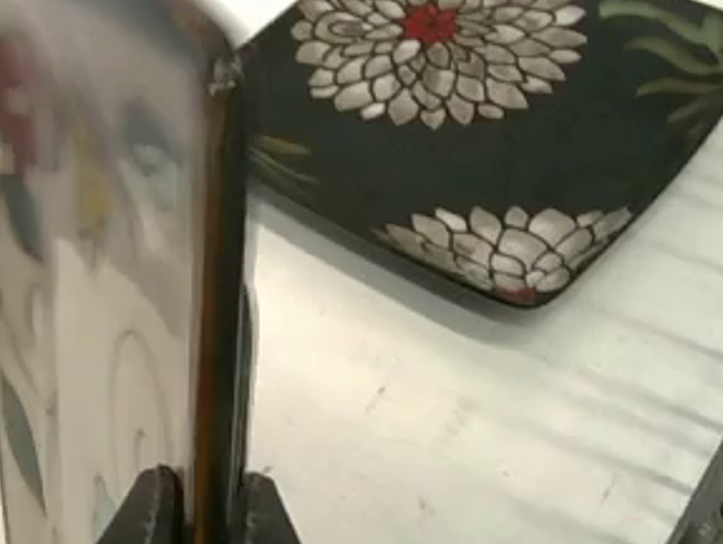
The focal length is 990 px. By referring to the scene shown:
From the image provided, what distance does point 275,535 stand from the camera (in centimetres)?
11.2

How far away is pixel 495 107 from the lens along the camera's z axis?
1.486 feet

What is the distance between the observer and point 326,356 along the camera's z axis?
380 millimetres

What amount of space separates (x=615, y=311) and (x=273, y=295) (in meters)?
0.133

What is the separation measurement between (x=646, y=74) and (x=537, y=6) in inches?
2.56

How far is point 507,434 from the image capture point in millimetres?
356

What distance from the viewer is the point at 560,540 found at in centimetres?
33.0

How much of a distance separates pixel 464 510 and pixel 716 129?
216mm

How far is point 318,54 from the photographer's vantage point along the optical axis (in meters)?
0.476

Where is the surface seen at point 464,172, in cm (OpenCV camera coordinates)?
(4.2, -4.0, 42.8)

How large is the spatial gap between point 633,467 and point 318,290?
0.137 m

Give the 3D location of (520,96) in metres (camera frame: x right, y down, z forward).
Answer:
(0.068, -0.075, 0.456)

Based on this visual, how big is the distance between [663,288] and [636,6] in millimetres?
149

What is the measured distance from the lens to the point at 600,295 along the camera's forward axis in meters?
0.396

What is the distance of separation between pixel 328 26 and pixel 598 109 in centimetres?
13.1

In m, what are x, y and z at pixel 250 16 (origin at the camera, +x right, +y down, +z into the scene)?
(-0.058, -0.129, 0.518)

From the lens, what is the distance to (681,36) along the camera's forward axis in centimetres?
46.3

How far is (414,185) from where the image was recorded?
42.4 cm
